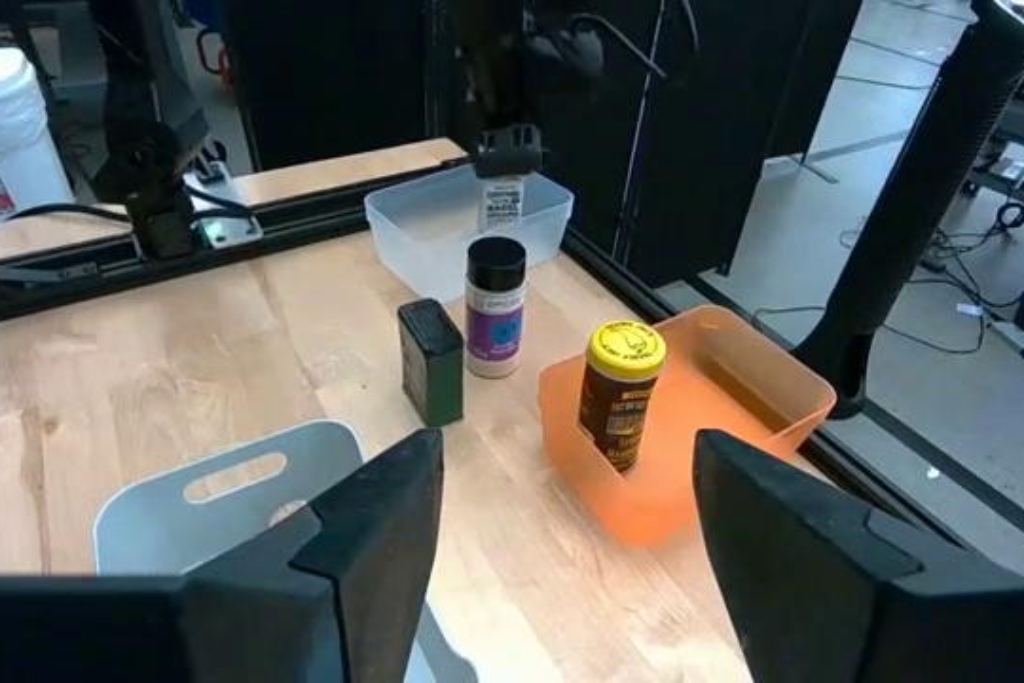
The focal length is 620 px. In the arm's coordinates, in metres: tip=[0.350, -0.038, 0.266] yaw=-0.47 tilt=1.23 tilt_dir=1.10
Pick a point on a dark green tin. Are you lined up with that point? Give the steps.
Dark green tin: pixel (433, 361)
Going straight down, the gripper lands: below the picture
Error right in the picture ≈ -0.065 m
Error up in the picture ≈ 0.245 m
Picture right, in the arm's axes = (cos(yaw), sin(yaw)) = (cos(-0.47), sin(-0.47)) = (0.892, -0.453)
Picture up, in the arm's axes = (-sin(yaw), cos(yaw)) = (0.453, 0.892)
Move = error right × picture right + error up × picture up = -0.065 × (0.892, -0.453) + 0.245 × (0.453, 0.892) = (0.053, 0.248) m
Target = tip + move = (0.350, -0.038) + (0.053, 0.248) = (0.403, 0.210) m
Distance to move = √(0.053² + 0.248²) = 0.254 m
Lined up (within 0.02 m)? 0.254 ≥ 0.02, so no
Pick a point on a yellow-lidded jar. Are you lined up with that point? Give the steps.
Yellow-lidded jar: pixel (621, 389)
Going straight down, the gripper lands: below the picture
Error right in the picture ≈ 0.058 m
Error up in the picture ≈ 0.207 m
Picture right, in the arm's axes = (cos(yaw), sin(yaw)) = (cos(-0.47), sin(-0.47)) = (0.892, -0.453)
Picture up, in the arm's axes = (-sin(yaw), cos(yaw)) = (0.453, 0.892)
Move = error right × picture right + error up × picture up = 0.058 × (0.892, -0.453) + 0.207 × (0.453, 0.892) = (0.146, 0.158) m
Target = tip + move = (0.350, -0.038) + (0.146, 0.158) = (0.496, 0.120) m
Distance to move = √(0.146² + 0.158²) = 0.215 m
Lined up (within 0.02 m)? 0.215 ≥ 0.02, so no
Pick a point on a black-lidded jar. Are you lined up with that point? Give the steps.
Black-lidded jar: pixel (495, 302)
Going straight down, the gripper lands: below the picture
Error right in the picture ≈ -0.023 m
Error up in the picture ≈ 0.304 m
Picture right, in the arm's axes = (cos(yaw), sin(yaw)) = (cos(-0.47), sin(-0.47)) = (0.892, -0.453)
Picture up, in the arm's axes = (-sin(yaw), cos(yaw)) = (0.453, 0.892)
Move = error right × picture right + error up × picture up = -0.023 × (0.892, -0.453) + 0.304 × (0.453, 0.892) = (0.117, 0.282) m
Target = tip + move = (0.350, -0.038) + (0.117, 0.282) = (0.467, 0.244) m
Distance to move = √(0.117² + 0.282²) = 0.305 m
Lined up (within 0.02 m)? 0.305 ≥ 0.02, so no
